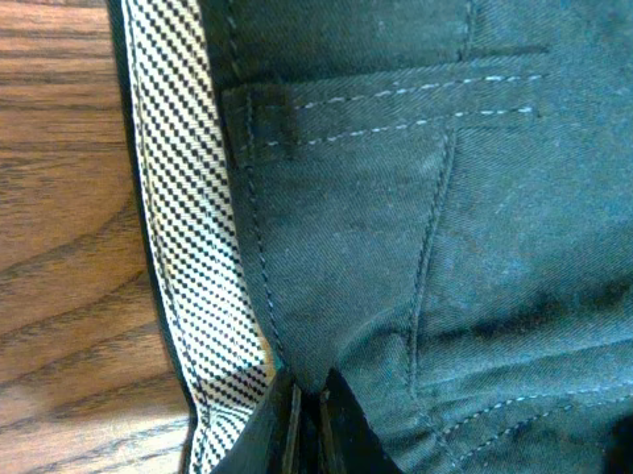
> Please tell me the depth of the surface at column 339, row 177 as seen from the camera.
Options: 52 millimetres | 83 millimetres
83 millimetres
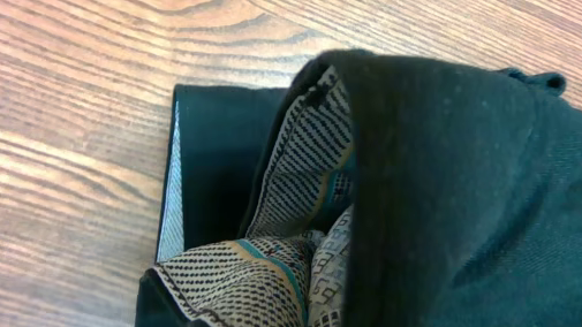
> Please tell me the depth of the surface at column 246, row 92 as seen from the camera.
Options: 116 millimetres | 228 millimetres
228 millimetres
